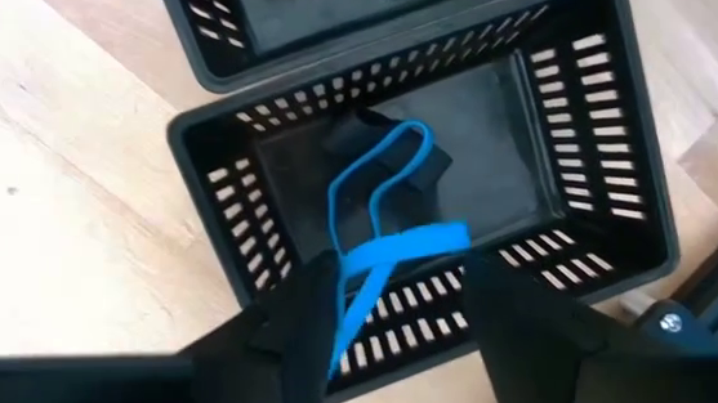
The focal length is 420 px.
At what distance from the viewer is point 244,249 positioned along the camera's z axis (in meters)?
0.165

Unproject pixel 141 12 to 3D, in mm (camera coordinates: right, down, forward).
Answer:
(-90, -78, 172)

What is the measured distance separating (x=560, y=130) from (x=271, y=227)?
133 mm

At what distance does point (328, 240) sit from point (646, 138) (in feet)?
0.431

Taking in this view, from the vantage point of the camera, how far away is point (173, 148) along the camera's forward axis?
13.0 centimetres

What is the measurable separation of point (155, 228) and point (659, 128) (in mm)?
244

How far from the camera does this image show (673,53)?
0.195 meters

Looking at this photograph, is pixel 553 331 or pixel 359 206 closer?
pixel 553 331

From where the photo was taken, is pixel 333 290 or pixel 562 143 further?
pixel 562 143

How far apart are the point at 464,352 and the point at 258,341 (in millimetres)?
113

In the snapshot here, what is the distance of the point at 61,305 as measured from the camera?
191 millimetres

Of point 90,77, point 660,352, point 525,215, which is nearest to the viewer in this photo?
point 660,352

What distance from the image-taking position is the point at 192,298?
0.643 ft

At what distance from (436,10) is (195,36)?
75 millimetres

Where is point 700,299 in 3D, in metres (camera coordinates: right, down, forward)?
(0.170, 0.049, 0.204)

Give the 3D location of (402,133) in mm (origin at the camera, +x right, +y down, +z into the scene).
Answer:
(18, -28, 172)

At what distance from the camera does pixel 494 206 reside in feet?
0.650

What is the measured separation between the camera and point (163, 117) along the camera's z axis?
0.592ft

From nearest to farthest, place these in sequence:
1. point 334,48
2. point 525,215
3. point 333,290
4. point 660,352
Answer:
point 660,352 → point 333,290 → point 334,48 → point 525,215

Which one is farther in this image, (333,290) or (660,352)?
(333,290)

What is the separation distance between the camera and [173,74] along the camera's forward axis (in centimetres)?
17.8

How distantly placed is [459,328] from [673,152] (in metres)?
0.146

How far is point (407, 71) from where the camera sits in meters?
0.163
